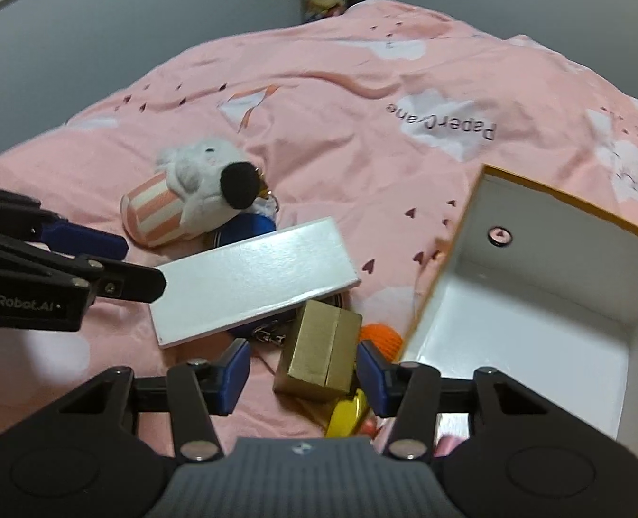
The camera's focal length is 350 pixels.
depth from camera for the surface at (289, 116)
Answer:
40.7 cm
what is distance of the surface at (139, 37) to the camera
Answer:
111.4 cm
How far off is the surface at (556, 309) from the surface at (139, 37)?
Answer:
158.3 cm
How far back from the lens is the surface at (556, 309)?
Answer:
28.7 cm
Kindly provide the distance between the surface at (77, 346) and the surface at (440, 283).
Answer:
24.0 cm
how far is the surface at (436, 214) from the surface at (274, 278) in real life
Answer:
19.5 cm
